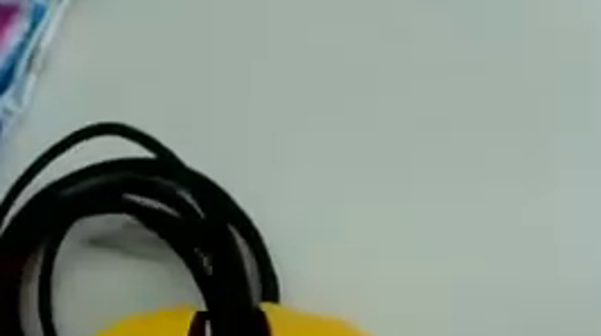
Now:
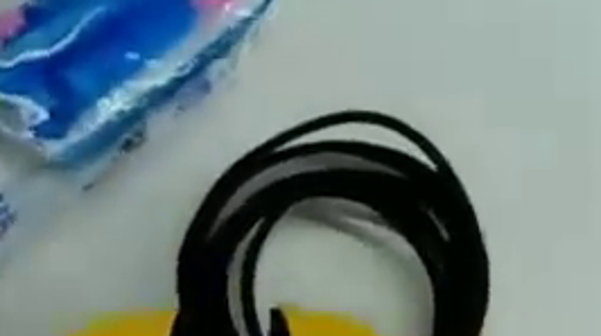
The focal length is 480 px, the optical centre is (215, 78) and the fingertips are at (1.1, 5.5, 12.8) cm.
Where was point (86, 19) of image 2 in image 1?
out of view
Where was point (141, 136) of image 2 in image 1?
out of view
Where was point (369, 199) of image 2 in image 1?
[127, 210]
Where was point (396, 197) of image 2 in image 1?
[156, 204]
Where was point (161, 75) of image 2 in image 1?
out of view
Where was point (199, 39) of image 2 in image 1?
out of view
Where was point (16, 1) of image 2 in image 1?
out of view
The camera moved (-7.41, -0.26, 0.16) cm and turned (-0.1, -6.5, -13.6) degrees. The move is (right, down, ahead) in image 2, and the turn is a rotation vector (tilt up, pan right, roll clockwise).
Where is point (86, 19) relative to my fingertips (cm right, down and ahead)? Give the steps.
In image 1: out of view, so can't triangulate
Estimated depth ≈ 20.6 cm
Right of the camera ≈ -5.7 cm
Down from the camera ≈ -2.6 cm
Offset = (right, down, depth) − fingertips = (-5.7, -2.6, 20.6) − (1.1, 5.5, 12.8) = (-6.8, -8.1, 7.8) cm
Between the fingers? no
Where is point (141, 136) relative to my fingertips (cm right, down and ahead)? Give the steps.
In image 1: out of view, so can't triangulate
Estimated depth ≈ 19.4 cm
Right of the camera = (x − centre x) × depth / focal length = (141 − 215) × 19.4 / 480 = -3.0 cm
Down from the camera = (y − centre y) × depth / focal length = (136 − 78) × 19.4 / 480 = 2.3 cm
Offset = (right, down, depth) − fingertips = (-3.0, 2.3, 19.4) − (1.1, 5.5, 12.8) = (-4.1, -3.2, 6.6) cm
Between the fingers? no
